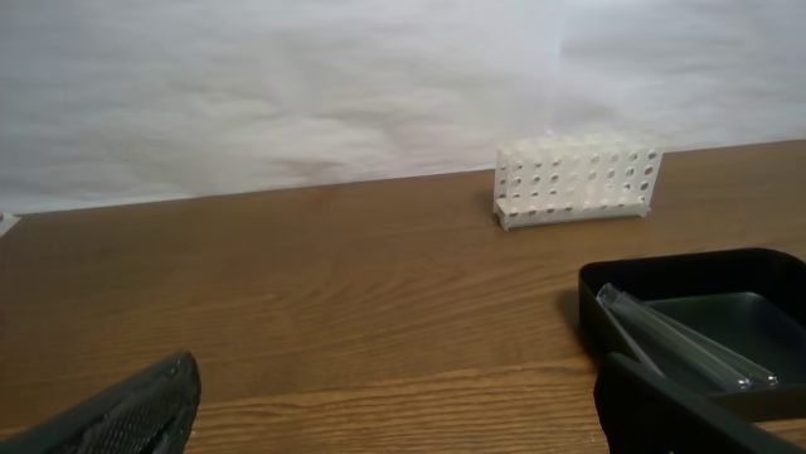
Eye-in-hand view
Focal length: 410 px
### How far is it, along the gripper's heading, from the fingertips to the black tray at pixel 753,317? (in metres)
Approximately 0.218 m

### Test item: indicate whether the black tray at pixel 753,317 is located left or right of the gripper.
Right

